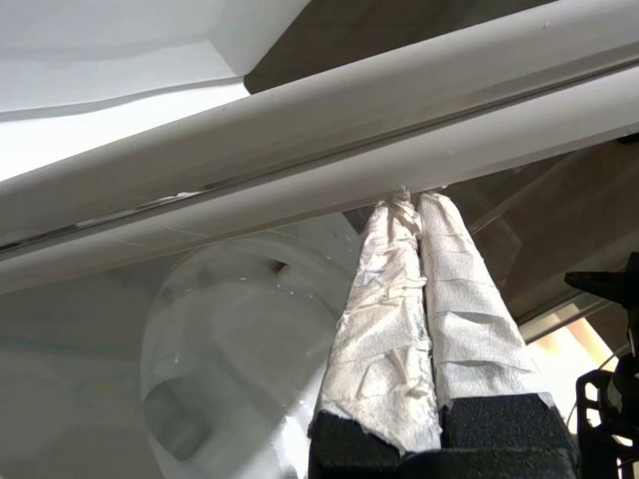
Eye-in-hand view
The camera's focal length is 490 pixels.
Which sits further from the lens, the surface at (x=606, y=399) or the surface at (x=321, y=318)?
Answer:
the surface at (x=606, y=399)
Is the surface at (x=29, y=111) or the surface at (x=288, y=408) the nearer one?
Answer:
the surface at (x=29, y=111)
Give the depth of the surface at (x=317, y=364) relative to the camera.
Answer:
about 56.0 cm
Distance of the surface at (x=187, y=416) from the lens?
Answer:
about 54.7 cm
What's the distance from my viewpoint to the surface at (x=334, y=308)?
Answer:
about 55.2 cm
